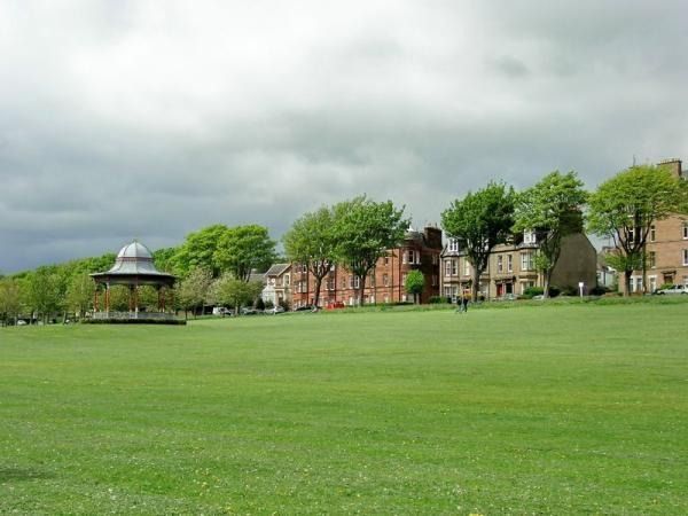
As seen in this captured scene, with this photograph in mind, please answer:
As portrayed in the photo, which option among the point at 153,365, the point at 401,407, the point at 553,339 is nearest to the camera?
the point at 401,407

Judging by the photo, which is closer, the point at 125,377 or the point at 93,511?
the point at 93,511

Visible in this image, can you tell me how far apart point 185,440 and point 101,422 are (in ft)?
10.9

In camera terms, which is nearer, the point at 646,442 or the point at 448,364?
the point at 646,442

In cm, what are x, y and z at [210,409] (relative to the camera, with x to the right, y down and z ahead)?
(-343, 390, 2067)

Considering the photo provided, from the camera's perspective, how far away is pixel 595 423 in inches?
739

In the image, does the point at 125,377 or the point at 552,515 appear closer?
the point at 552,515

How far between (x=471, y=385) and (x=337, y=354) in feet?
45.7

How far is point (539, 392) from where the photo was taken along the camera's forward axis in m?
24.4

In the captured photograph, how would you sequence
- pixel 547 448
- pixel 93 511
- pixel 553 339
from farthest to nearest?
1. pixel 553 339
2. pixel 547 448
3. pixel 93 511

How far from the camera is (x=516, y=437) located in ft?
55.6

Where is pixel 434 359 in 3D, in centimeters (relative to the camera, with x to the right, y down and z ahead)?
(403, 454, 3606)

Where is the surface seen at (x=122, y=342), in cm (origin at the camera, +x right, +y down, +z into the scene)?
(-1533, 582, 5562)

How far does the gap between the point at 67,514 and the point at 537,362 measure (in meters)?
25.9

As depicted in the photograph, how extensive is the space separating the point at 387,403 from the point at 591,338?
94.2ft

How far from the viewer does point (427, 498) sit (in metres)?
11.5

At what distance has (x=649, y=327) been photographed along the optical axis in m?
52.6

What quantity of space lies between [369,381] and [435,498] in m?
16.4

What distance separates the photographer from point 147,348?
48.7m

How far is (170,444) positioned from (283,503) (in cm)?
508

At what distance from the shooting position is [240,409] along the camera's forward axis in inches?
816

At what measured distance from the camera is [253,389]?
2544 centimetres

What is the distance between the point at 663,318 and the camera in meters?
58.8
